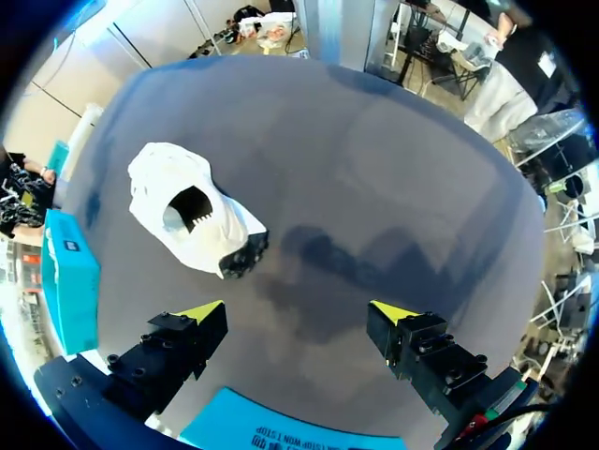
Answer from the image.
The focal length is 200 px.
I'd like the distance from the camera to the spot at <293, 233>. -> 10.3 inches
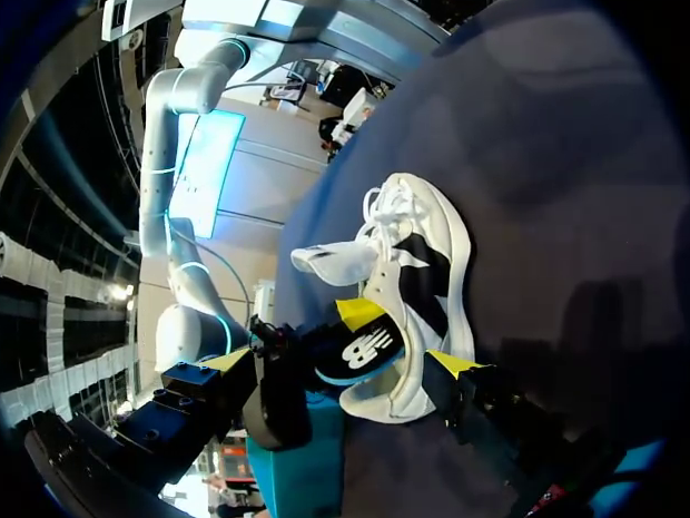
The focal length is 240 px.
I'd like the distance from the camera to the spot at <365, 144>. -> 19.8 inches
